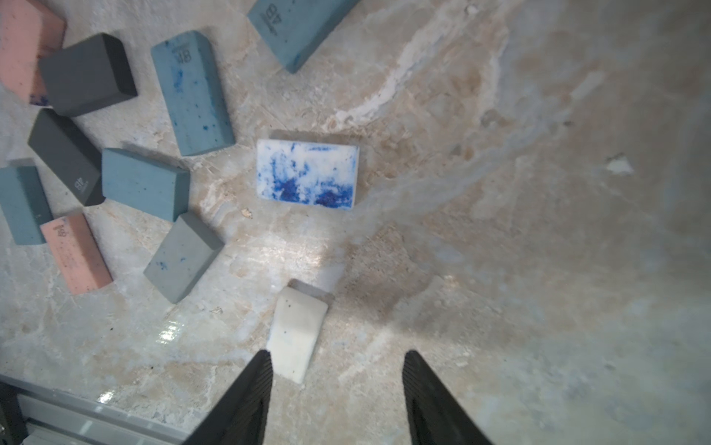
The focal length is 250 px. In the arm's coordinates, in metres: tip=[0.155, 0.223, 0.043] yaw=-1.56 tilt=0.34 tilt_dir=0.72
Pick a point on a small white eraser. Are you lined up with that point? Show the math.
Small white eraser: pixel (300, 312)
Where the gripper would land: (356, 315)
Offset right in the picture ≈ -0.026 m
Offset up in the picture ≈ 0.003 m
Picture right, in the arm's axes = (cos(yaw), sin(yaw)) = (cos(-1.56), sin(-1.56)) = (0.011, -1.000)
Picture up, in the arm's axes = (-sin(yaw), cos(yaw)) = (1.000, 0.011)
Move = offset right · picture right + offset up · picture up = -0.026 · (0.011, -1.000) + 0.003 · (1.000, 0.011) = (0.003, 0.026) m
Goal = tip + move = (0.155, 0.223) + (0.003, 0.026) = (0.158, 0.249) m
Length of the move = √(0.003² + 0.026²) = 0.026 m
Lined up (within 0.02 m)? 0.026 ≥ 0.02, so no
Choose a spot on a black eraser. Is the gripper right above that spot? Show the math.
Black eraser: pixel (87, 78)
Where the gripper would land: (356, 315)
Offset right in the picture ≈ -0.129 m
Offset up in the picture ≈ 0.106 m
Picture right, in the arm's axes = (cos(yaw), sin(yaw)) = (cos(-1.56), sin(-1.56)) = (0.011, -1.000)
Picture up, in the arm's axes = (-sin(yaw), cos(yaw)) = (1.000, 0.011)
Move = offset right · picture right + offset up · picture up = -0.129 · (0.011, -1.000) + 0.106 · (1.000, 0.011) = (0.105, 0.130) m
Goal = tip + move = (0.155, 0.223) + (0.105, 0.130) = (0.260, 0.353) m
Length of the move = √(0.105² + 0.130²) = 0.167 m
Lined up (within 0.02 m)? 0.167 ≥ 0.02, so no
